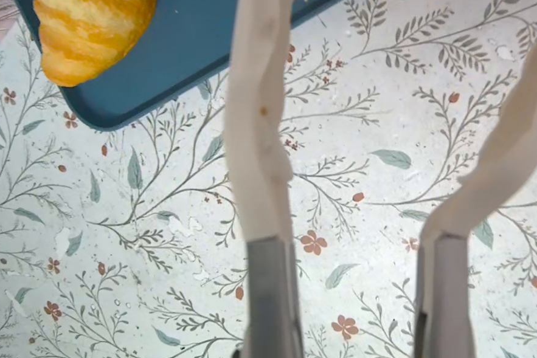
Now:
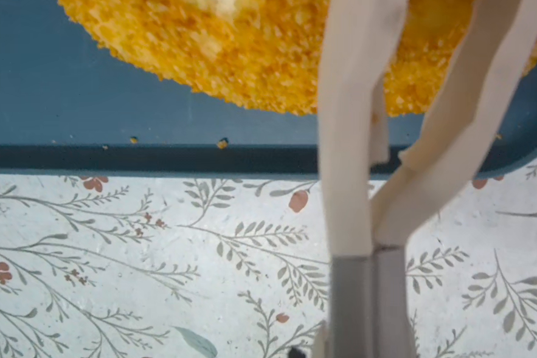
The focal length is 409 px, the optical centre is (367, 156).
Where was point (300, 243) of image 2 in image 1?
[448, 20]
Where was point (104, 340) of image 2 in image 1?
[321, 194]
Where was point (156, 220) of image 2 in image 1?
[336, 63]
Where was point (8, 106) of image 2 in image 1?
[219, 22]
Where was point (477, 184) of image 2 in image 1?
out of view
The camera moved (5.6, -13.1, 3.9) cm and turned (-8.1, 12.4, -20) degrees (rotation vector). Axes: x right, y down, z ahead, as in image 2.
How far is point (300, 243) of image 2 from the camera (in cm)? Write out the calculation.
In image 1: (448, 20)
Lens distortion: small, but non-square pixels can throw off triangulation
Depth by eye ≈ 19.0 cm
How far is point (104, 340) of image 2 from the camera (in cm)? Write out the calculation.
In image 1: (321, 194)
Lens distortion: small, but non-square pixels can throw off triangulation
Depth by eye ≈ 22.5 cm
